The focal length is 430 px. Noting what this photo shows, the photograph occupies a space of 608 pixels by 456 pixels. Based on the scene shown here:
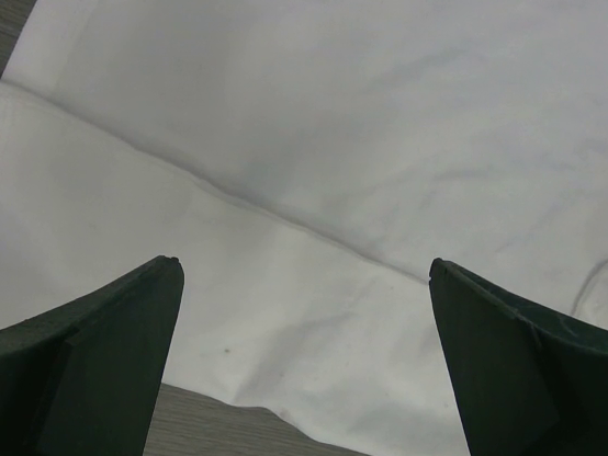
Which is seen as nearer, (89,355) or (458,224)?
(89,355)

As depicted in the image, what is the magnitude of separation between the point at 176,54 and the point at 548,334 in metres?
0.200

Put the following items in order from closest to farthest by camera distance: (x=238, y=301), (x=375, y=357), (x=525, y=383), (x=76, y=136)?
(x=525, y=383) → (x=76, y=136) → (x=238, y=301) → (x=375, y=357)

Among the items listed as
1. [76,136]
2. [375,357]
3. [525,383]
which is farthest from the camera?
[375,357]

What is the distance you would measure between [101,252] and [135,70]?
0.305 ft

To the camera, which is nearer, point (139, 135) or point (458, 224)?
point (139, 135)

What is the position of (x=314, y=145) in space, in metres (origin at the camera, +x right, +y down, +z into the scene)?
(0.006, -0.045, 0.233)

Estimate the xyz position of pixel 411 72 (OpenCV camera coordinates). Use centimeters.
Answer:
(5.9, -8.6, 23.5)

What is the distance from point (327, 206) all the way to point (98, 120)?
124 millimetres

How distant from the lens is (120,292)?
4.25 inches

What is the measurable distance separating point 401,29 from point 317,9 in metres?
0.047

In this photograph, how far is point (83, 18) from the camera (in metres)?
0.200

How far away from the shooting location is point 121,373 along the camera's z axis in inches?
4.09

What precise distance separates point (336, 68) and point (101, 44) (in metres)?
0.116

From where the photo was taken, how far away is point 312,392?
0.262 m

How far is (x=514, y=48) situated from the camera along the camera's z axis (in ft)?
0.800

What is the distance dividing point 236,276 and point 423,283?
113mm

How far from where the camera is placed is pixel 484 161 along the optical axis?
254mm

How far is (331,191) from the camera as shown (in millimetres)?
240

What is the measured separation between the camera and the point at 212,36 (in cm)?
21.2

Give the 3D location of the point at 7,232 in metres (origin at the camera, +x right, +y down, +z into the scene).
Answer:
(-0.145, 0.002, 0.212)

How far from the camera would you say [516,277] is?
0.275 meters

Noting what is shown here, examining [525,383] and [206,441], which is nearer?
[525,383]
